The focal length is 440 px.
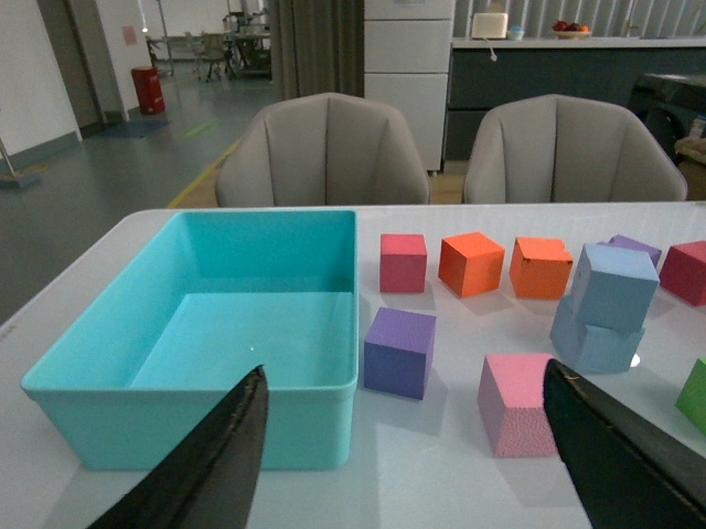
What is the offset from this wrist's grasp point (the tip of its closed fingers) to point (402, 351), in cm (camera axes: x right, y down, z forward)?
(3.5, 4.9, 28.7)

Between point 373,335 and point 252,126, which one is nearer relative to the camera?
point 373,335

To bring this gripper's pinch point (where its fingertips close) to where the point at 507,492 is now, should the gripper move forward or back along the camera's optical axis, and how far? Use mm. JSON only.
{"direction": "forward", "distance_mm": 237}

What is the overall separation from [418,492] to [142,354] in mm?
310

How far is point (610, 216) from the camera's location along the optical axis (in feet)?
2.629

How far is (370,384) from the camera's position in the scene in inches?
16.66

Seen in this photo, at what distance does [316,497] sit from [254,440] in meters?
0.286

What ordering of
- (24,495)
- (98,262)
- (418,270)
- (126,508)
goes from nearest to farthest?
(126,508) < (24,495) < (418,270) < (98,262)

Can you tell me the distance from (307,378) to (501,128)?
792mm

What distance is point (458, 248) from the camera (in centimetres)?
55.3

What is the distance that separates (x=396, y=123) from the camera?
978mm

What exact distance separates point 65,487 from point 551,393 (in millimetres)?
398

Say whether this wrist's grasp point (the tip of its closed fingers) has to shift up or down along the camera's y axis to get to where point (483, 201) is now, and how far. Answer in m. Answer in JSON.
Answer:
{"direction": "up", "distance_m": 0.176}

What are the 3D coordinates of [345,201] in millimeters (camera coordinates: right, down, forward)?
(-16, -166, 1045)

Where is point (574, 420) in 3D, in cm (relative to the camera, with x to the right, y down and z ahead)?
(4.4, 2.9, 8.6)

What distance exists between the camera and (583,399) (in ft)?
0.273

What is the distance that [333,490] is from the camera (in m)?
0.343

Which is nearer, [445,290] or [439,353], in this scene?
[439,353]

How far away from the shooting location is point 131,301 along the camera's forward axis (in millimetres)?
445

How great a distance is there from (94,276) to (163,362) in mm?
254

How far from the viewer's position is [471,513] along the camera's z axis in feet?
1.069

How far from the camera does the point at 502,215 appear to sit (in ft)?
2.638

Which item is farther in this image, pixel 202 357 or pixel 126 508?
pixel 202 357

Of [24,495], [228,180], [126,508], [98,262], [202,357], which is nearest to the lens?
[126,508]

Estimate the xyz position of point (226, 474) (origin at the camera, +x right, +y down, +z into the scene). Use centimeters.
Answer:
(-2.2, 3.5, 7.5)

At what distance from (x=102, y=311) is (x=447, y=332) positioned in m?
0.357

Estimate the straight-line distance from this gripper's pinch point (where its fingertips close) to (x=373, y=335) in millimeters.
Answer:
305
